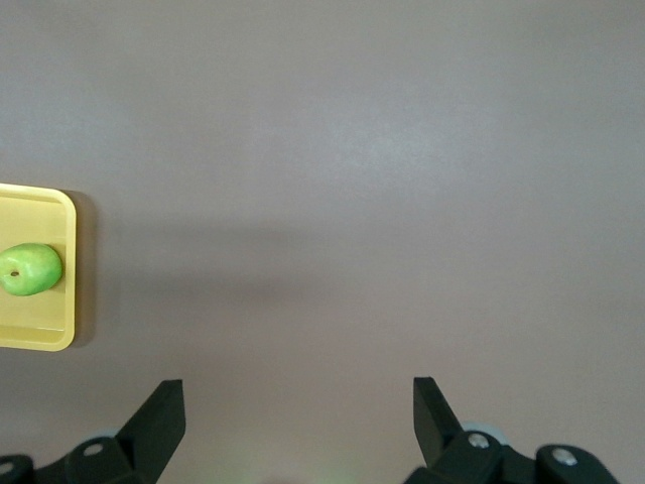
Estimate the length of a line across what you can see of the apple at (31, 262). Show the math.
Actual span: about 7.8 cm
Endpoints: (31, 243), (31, 294)
Span in the image = 294 - 243 = 51 px
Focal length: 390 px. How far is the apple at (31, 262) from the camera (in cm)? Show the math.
Depth = focal length * actual span / span in the image = 390 * 7.8 / 51 = 59.6 cm
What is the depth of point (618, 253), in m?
0.642
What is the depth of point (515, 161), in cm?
61.6
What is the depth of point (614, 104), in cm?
60.2
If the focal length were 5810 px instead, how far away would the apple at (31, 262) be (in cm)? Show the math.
Depth = focal length * actual span / span in the image = 5810 * 7.8 / 51 = 888.6 cm
